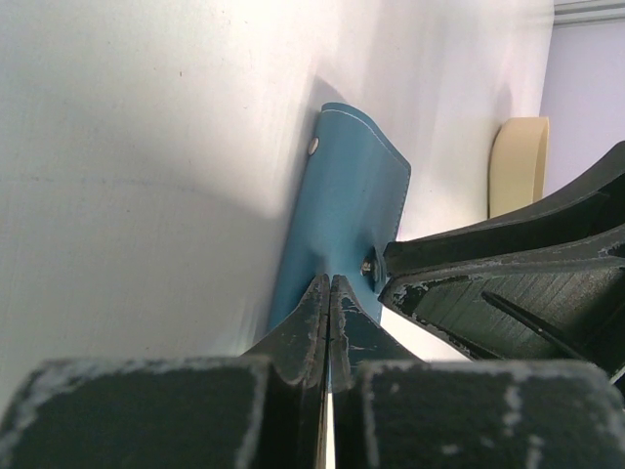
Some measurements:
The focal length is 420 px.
- depth reading for the tan card seen at (517, 165) (cm): 39
- depth reading for the point at (79, 314) (cm): 9
- depth reading for the point at (394, 36) (cm): 20
- depth reading for the point at (6, 236) (cm): 8
- depth reading for the point at (2, 123) (cm): 7
